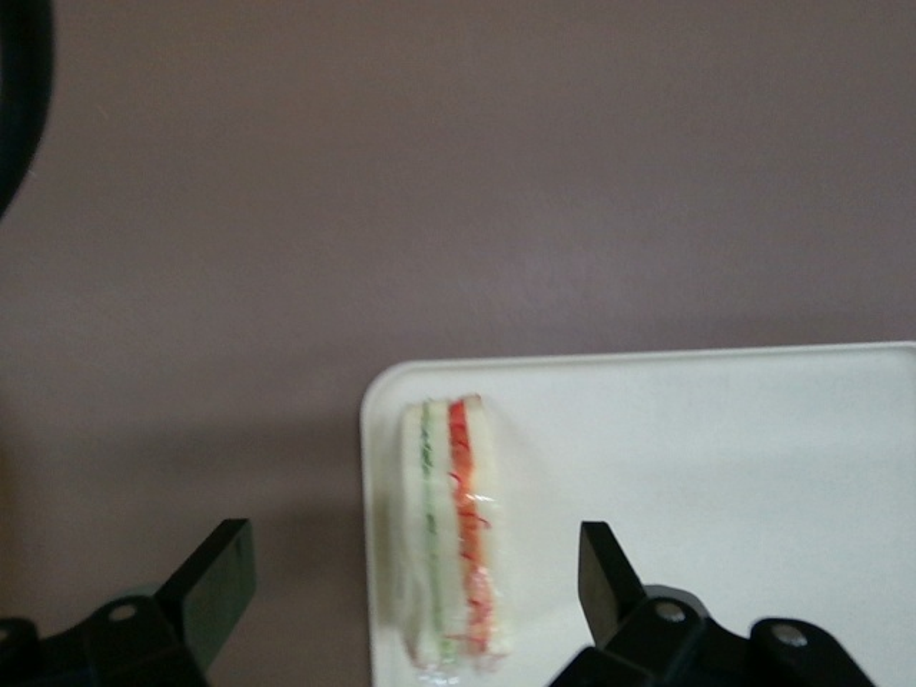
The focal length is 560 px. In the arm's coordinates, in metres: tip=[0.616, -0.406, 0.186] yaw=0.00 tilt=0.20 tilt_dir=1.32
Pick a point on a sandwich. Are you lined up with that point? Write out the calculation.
Sandwich: at (458, 530)
Going straight down, the gripper lands at: (426, 450)
Error right in the image ≈ 0.017 m
Error up in the image ≈ -0.037 m
Image right, in the arm's axes = (cos(yaw), sin(yaw)) = (cos(0.00), sin(0.00)) = (1.000, 0.000)
Image up, in the arm's axes = (-sin(yaw), cos(yaw)) = (0.000, 1.000)
Move = error right * image right + error up * image up = 0.017 * (1.000, 0.000) + (-0.037) * (0.000, 1.000) = (0.017, -0.037) m
New position = tip + move = (0.616, -0.406) + (0.017, -0.037) = (0.633, -0.443) m
Distance to move = sqrt(0.017^2 + (-0.037)^2) = 0.041 m
Lined up (within 0.02 m)? 0.041 >= 0.02, so no
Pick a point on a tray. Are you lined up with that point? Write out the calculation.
Tray: at (716, 487)
Going straight down, the gripper lands at: (426, 450)
Error right in the image ≈ 0.184 m
Error up in the image ≈ -0.031 m
Image right, in the arm's axes = (cos(yaw), sin(yaw)) = (cos(0.00), sin(0.00)) = (1.000, 0.000)
Image up, in the arm's axes = (-sin(yaw), cos(yaw)) = (0.000, 1.000)
Move = error right * image right + error up * image up = 0.184 * (1.000, 0.000) + (-0.031) * (0.000, 1.000) = (0.184, -0.031) m
New position = tip + move = (0.616, -0.406) + (0.184, -0.031) = (0.800, -0.437) m
Distance to move = sqrt(0.184^2 + (-0.031)^2) = 0.187 m
Lined up (within 0.02 m)? 0.187 >= 0.02, so no
